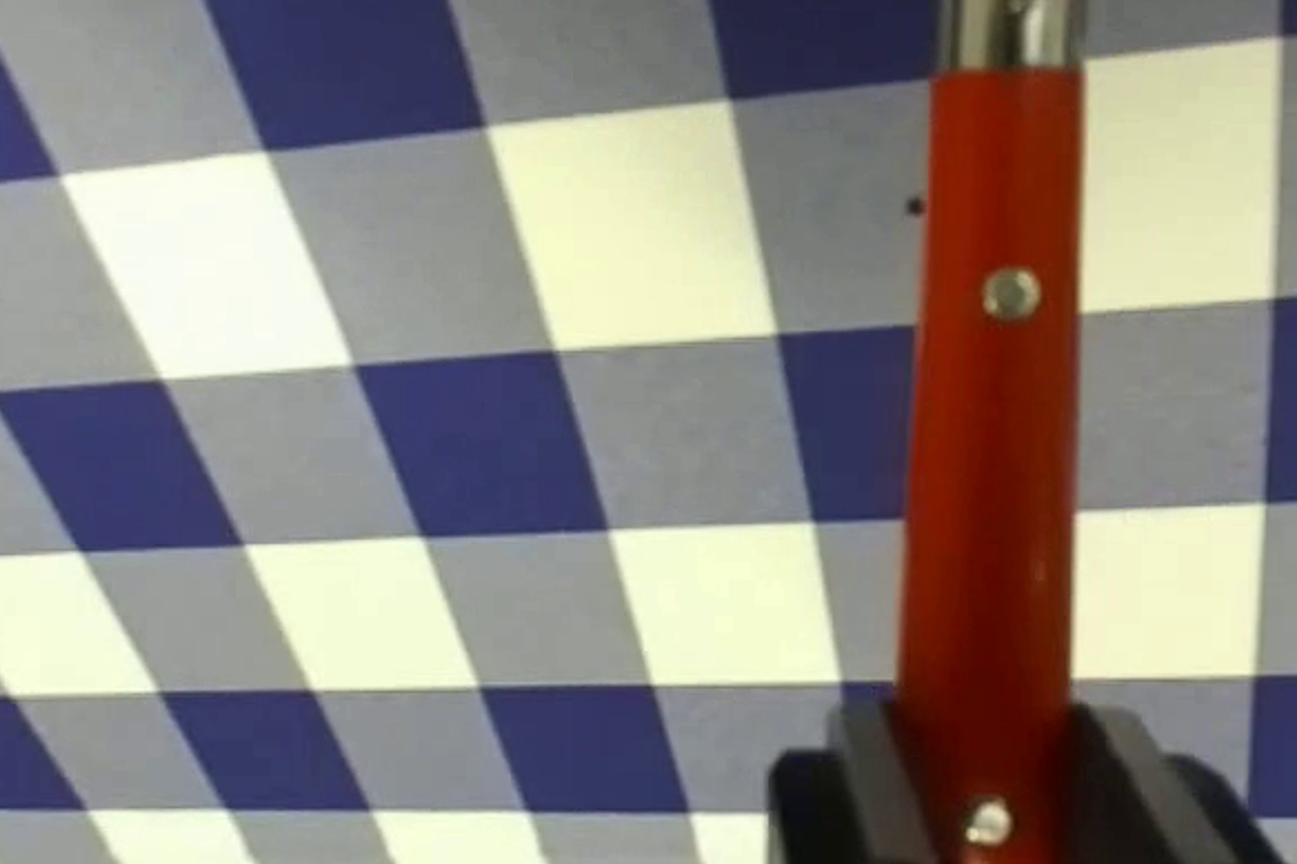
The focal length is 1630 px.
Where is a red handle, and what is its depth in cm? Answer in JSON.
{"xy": [993, 476], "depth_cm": 15.4}
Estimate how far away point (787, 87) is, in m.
0.26
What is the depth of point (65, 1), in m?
0.27
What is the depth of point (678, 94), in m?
0.26
